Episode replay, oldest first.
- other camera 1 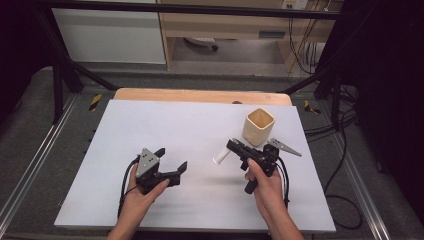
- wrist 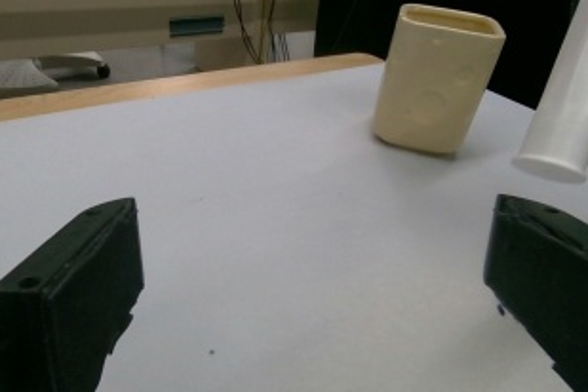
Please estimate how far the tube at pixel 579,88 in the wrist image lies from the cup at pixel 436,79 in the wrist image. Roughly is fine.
18 centimetres.
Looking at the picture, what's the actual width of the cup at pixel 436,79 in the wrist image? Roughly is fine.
8 centimetres.
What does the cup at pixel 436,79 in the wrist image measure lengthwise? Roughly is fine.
13 centimetres.
